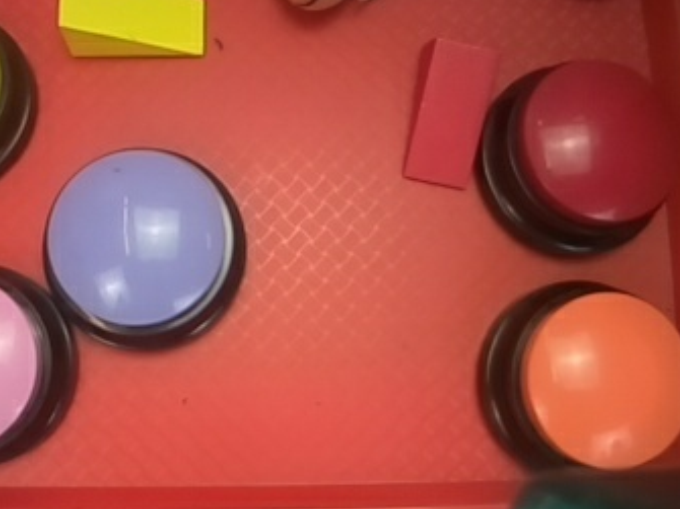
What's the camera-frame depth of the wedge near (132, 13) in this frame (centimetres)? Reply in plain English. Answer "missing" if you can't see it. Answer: Somewhere near 29.2 cm.
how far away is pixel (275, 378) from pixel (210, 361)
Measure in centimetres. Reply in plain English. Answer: About 2.9 cm apart.
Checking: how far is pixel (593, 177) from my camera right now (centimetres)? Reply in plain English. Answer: Close to 29.4 cm.
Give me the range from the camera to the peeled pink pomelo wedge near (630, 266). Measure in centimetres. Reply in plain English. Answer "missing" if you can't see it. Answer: missing
